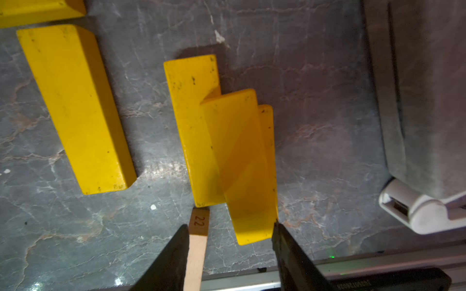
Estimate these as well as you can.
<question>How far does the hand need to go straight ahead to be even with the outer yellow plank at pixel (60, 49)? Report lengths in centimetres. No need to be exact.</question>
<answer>Approximately 3 cm.</answer>
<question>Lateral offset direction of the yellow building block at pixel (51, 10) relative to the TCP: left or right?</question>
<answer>That's left.</answer>
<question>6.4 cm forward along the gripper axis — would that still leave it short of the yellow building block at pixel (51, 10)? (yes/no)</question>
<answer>No.</answer>
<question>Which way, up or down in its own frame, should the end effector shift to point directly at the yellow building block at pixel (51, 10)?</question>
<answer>It's up.</answer>
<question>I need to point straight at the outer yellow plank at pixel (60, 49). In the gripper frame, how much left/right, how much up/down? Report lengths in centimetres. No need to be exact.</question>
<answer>The gripper should go 9 cm to the left and 9 cm up.</answer>
